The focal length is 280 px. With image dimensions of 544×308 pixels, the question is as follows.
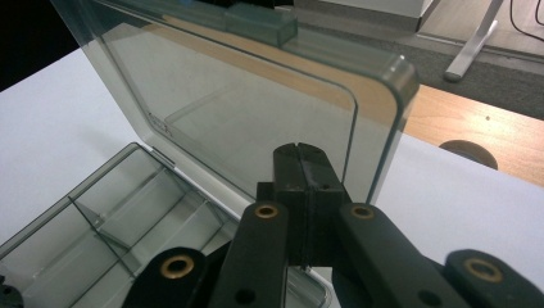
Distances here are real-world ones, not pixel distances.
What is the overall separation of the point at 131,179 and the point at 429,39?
1.58 meters

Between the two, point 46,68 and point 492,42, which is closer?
point 46,68

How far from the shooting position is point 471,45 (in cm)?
126.8

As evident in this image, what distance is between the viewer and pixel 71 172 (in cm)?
28.4

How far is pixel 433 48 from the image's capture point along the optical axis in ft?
4.39

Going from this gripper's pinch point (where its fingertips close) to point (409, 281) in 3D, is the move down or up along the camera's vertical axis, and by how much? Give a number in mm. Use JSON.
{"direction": "down", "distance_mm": 17}

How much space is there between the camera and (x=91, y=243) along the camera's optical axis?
0.19 meters

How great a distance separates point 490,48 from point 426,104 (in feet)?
4.53

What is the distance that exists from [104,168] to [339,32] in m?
1.55

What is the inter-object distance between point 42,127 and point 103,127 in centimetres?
8.3

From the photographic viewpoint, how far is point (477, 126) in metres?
0.28

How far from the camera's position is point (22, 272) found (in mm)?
209

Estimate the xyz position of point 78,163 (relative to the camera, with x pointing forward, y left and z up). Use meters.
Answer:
(0.291, 0.202, -0.011)

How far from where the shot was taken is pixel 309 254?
0.08 m

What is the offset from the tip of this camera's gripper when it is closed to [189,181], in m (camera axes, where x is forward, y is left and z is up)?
(0.097, 0.071, -0.015)

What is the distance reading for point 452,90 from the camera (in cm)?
115.0

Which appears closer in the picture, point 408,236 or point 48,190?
point 408,236

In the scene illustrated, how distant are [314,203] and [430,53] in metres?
1.53

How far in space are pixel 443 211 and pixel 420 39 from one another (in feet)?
4.81

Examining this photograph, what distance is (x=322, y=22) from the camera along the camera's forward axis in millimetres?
1607

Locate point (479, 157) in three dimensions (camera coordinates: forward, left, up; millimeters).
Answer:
(254, -191, -3)

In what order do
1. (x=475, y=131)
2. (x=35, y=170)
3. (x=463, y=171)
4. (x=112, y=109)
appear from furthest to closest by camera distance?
(x=112, y=109) → (x=35, y=170) → (x=475, y=131) → (x=463, y=171)

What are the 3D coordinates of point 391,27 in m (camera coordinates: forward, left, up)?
(1.479, -0.642, 0.672)

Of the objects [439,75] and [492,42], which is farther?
[492,42]

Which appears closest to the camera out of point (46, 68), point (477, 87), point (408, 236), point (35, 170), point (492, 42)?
point (408, 236)

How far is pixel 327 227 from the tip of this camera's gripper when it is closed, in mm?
37

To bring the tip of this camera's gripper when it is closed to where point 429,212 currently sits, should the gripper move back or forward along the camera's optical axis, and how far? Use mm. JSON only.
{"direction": "forward", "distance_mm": 99}
